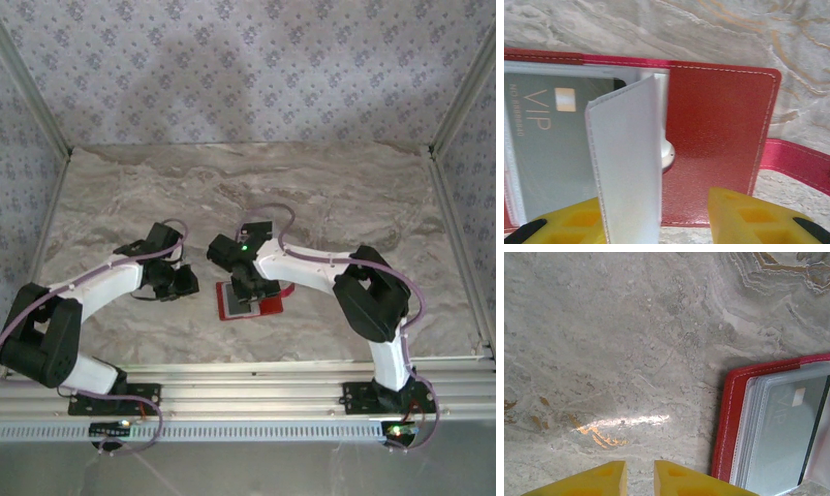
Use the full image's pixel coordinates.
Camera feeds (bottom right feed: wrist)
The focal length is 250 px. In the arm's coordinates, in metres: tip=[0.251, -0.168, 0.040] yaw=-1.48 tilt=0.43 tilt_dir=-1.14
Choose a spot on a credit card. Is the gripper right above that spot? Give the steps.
Credit card: at (791, 431)
Going straight down, the gripper lands at: (616, 437)
Offset right in the image ≈ 0.110 m
Offset up in the image ≈ -0.015 m (measured in the arm's xy plane; from this camera angle, the point appears above the landing spot)
Image right, in the arm's axes = (cos(yaw), sin(yaw)) = (cos(-1.48), sin(-1.48)) = (0.091, -0.996)
Image up, in the arm's axes = (-sin(yaw), cos(yaw)) = (0.996, 0.091)
Move = offset right × image right + offset up × image up = 0.110 × (0.091, -0.996) + (-0.015) × (0.996, 0.091) = (-0.005, -0.111) m
Target = tip + move = (0.251, -0.168) + (-0.005, -0.111) = (0.246, -0.279) m
Distance to move = √((-0.005)² + (-0.111)²) = 0.111 m
Lined up (within 0.02 m)? 0.111 ≥ 0.02, so no
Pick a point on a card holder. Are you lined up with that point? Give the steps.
Card holder: at (728, 419)
Going straight down, the gripper lands at: (616, 437)
Offset right in the image ≈ 0.062 m
Offset up in the image ≈ 0.001 m
Image right, in the arm's axes = (cos(yaw), sin(yaw)) = (cos(-1.48), sin(-1.48)) = (0.091, -0.996)
Image up, in the arm's axes = (-sin(yaw), cos(yaw)) = (0.996, 0.091)
Move = offset right × image right + offset up × image up = 0.062 × (0.091, -0.996) + 0.001 × (0.996, 0.091) = (0.007, -0.062) m
Target = tip + move = (0.251, -0.168) + (0.007, -0.062) = (0.258, -0.230) m
Distance to move = √(0.007² + (-0.062)²) = 0.062 m
Lined up (within 0.02 m)? 0.062 ≥ 0.02, so no
